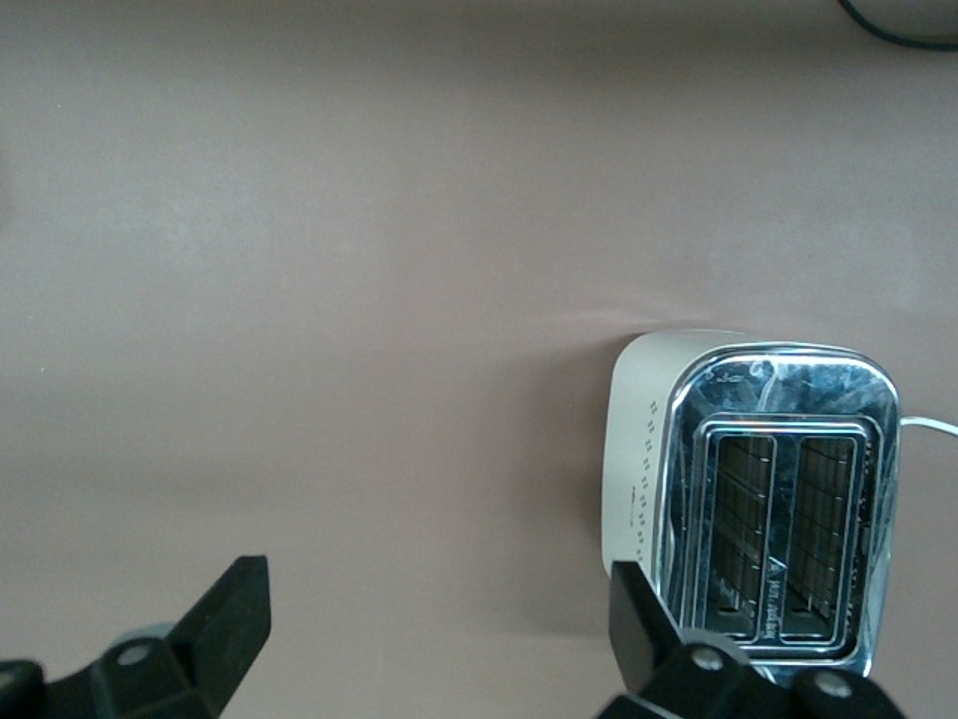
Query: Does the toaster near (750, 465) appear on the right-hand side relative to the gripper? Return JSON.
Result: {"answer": true}
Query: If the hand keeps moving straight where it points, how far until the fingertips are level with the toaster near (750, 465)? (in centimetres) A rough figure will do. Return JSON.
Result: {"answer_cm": 22}
